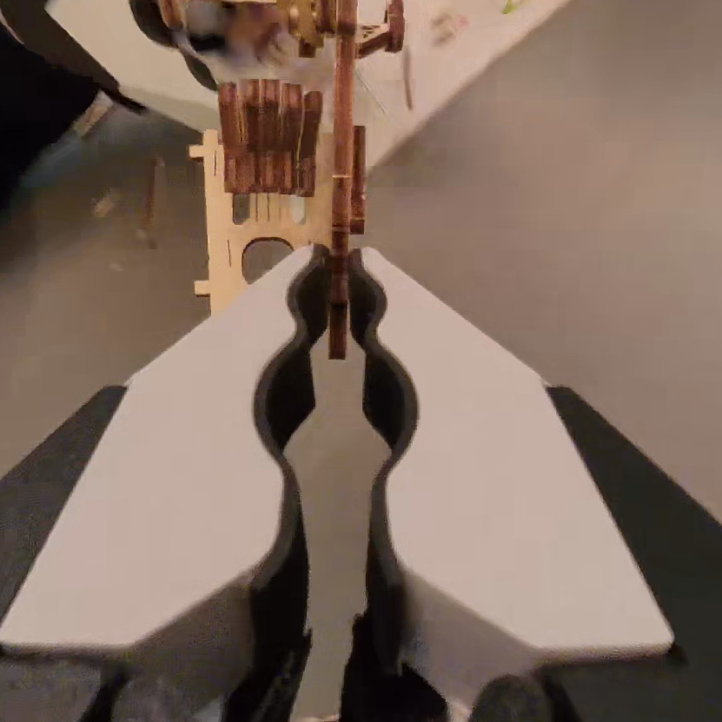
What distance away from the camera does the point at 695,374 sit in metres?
0.183

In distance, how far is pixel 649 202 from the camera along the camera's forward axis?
20.7 centimetres

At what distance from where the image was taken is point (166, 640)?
65 mm

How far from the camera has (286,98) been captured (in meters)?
0.136

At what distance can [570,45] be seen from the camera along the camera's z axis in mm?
243
